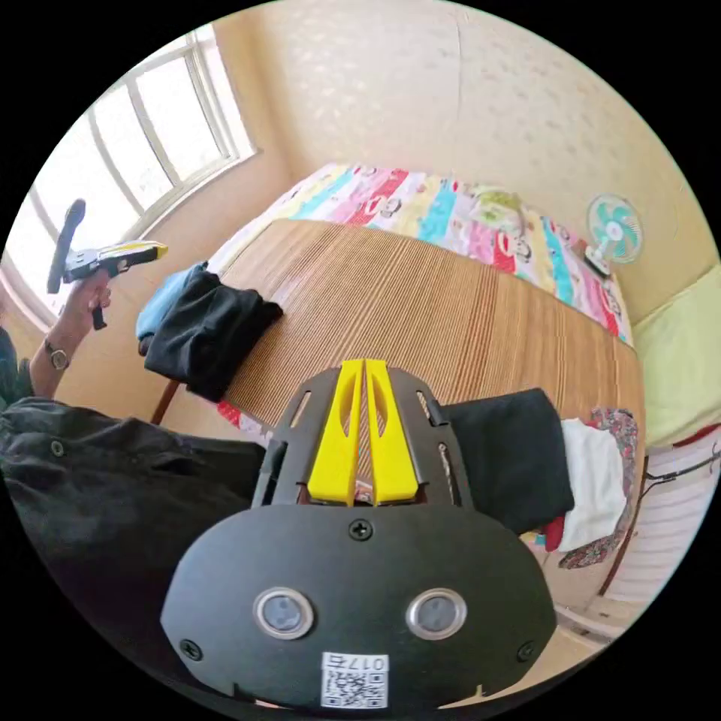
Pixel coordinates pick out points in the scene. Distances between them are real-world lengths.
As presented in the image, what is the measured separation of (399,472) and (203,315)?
0.620 m

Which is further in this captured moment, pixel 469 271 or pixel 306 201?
pixel 306 201

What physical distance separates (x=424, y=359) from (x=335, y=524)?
1.627ft

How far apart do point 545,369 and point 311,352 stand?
2.163ft

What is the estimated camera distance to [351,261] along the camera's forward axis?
0.651 meters

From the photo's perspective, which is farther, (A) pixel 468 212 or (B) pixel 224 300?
(A) pixel 468 212

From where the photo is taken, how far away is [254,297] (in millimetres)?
523

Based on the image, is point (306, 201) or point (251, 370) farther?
point (306, 201)

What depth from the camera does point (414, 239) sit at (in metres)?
0.666

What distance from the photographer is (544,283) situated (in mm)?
559

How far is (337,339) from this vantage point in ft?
1.813

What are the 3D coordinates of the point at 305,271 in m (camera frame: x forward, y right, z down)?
(0.659, -0.196, -0.327)

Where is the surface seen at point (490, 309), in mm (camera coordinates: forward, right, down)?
(545, 378, -174)

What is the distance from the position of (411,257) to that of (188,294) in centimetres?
70.4

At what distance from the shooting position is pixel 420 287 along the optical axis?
1.933 feet

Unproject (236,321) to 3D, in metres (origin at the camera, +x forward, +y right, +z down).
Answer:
(0.494, -0.335, -0.122)

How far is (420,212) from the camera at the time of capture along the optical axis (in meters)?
0.727

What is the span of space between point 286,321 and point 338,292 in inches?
6.94

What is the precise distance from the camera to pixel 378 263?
0.635 metres

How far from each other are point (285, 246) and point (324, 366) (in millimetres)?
559

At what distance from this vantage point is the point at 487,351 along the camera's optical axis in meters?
0.502
